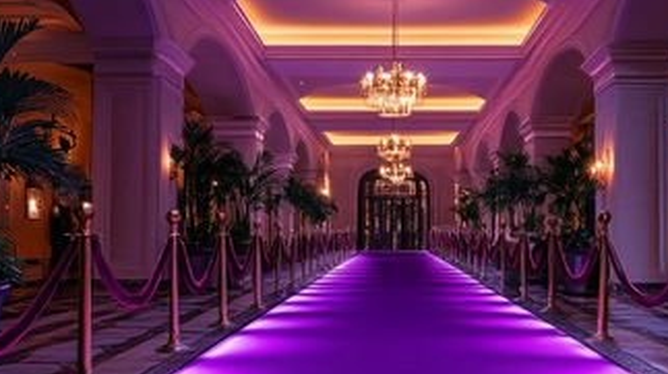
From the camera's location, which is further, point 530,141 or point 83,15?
point 530,141

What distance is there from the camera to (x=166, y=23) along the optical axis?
10107 millimetres

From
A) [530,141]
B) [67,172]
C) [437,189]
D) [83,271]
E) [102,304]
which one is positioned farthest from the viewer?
[437,189]

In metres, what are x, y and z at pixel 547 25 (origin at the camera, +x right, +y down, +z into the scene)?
(3.44, -2.59, 12.41)

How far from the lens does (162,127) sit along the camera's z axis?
10.2 metres

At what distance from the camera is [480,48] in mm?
15093

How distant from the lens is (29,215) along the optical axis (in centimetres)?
1654

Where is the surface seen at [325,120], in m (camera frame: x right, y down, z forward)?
(-0.21, -2.03, 24.40)

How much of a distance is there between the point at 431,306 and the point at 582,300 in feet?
6.86

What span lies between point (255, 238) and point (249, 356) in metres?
3.66

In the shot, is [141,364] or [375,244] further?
[375,244]

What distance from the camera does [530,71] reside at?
14680 millimetres

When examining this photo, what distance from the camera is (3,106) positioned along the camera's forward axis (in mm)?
4972

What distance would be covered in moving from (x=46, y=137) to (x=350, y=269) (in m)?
12.6

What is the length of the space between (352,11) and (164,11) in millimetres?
4411

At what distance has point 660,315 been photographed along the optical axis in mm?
7696

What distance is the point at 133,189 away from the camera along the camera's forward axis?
33.0ft

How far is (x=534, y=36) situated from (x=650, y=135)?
4.09 m

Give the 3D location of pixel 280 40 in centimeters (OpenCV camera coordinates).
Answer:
(-101, -284, 1549)

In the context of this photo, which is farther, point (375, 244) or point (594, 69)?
point (375, 244)

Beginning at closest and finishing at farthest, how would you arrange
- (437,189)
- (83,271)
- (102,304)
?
(83,271) < (102,304) < (437,189)

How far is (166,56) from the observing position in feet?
33.5

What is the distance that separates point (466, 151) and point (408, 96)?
46.4 feet
